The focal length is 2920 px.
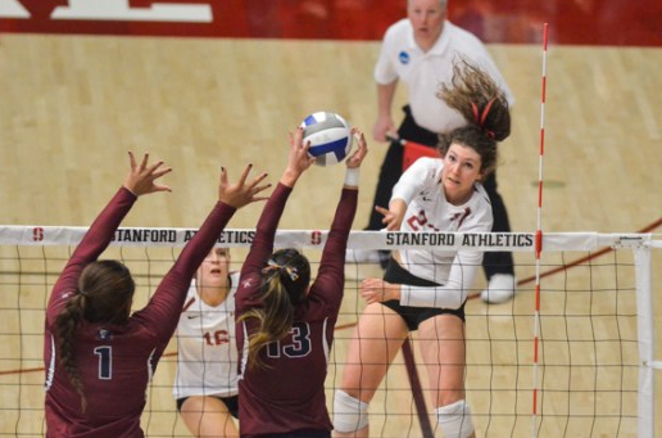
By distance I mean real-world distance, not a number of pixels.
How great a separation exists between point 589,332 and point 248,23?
9669 millimetres

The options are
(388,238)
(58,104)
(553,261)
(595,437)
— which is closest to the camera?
(388,238)

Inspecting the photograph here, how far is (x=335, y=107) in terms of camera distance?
27.5 m

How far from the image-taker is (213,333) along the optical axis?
1815 cm

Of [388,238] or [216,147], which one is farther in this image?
[216,147]

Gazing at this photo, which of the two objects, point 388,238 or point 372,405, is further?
point 372,405

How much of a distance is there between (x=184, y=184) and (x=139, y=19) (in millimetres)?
5276

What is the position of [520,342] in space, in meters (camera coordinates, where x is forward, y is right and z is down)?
(21.29, 1.38, 0.90)

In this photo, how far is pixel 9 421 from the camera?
754 inches

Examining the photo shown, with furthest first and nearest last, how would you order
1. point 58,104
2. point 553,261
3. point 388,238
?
point 58,104 > point 553,261 > point 388,238

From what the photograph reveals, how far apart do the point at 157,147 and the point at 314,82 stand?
8.47 ft

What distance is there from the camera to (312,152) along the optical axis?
50.4 feet

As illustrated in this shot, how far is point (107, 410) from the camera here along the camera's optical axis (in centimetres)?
1292

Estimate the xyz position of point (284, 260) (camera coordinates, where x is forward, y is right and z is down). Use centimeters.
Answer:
(1348, -22, 19)

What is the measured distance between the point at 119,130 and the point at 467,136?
33.1ft

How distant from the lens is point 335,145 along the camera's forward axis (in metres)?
15.4

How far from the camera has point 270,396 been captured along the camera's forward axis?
13659 mm

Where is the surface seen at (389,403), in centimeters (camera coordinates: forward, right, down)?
(1991, 40, 126)

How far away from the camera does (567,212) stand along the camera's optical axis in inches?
968

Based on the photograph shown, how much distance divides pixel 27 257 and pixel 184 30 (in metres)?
7.23

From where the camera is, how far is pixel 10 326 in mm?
21344

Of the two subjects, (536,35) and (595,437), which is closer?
(595,437)

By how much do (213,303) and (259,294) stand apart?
4.86 m
